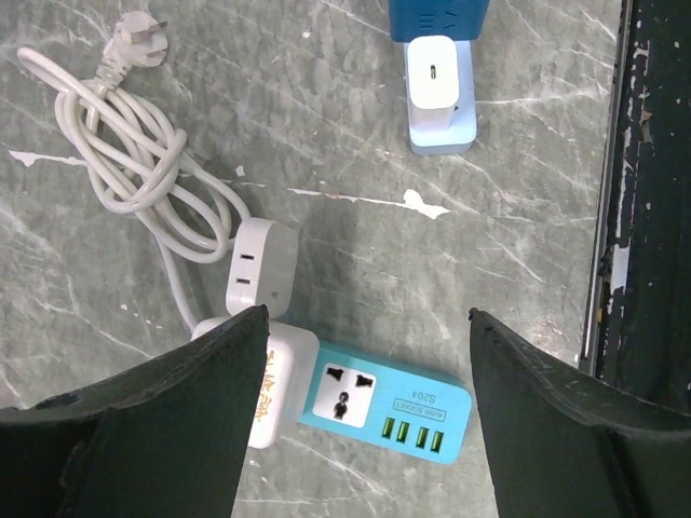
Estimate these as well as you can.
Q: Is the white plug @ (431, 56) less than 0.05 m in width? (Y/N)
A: Y
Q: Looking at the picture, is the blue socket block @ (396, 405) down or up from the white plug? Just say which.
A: down
